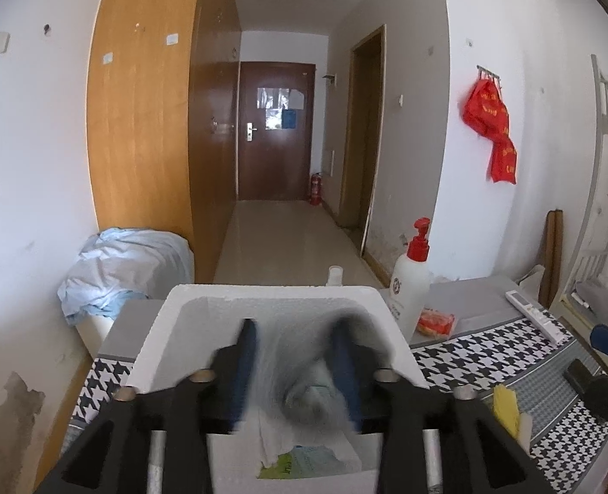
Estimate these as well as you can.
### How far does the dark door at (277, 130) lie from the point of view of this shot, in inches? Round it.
about 134 in

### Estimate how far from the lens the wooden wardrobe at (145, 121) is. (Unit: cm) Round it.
about 99 cm

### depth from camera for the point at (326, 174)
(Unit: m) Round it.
about 3.40 m

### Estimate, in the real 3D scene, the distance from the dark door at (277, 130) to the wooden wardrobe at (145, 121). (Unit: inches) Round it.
about 104 in

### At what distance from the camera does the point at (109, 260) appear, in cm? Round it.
about 97 cm

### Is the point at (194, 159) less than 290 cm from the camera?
yes

